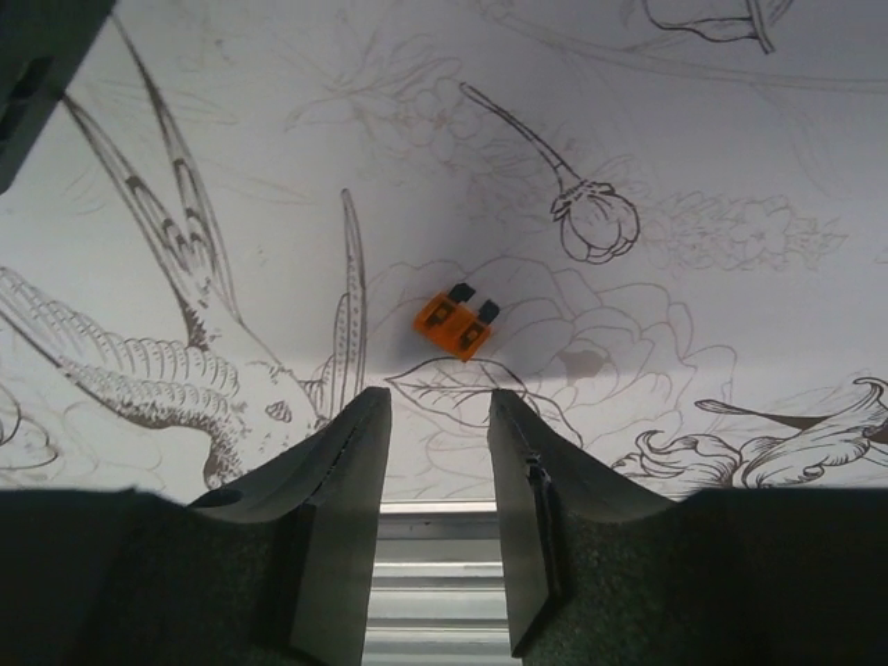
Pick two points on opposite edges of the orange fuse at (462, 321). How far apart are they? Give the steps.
True size: about 1.8 cm
Edge pixels: (431, 301), (486, 338)
Apparent size = sqrt((486 - 431)^2 + (338 - 301)^2) = 66 px
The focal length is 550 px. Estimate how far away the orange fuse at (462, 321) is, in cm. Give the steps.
Depth = focal length * true size / apparent size = 550 * 1.8 / 66 = 15.0 cm
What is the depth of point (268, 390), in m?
0.168
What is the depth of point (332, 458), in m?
0.093
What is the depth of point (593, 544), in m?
0.048
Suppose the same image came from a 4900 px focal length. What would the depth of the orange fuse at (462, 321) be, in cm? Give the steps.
Depth = focal length * true size / apparent size = 4900 * 1.8 / 66 = 133.6 cm
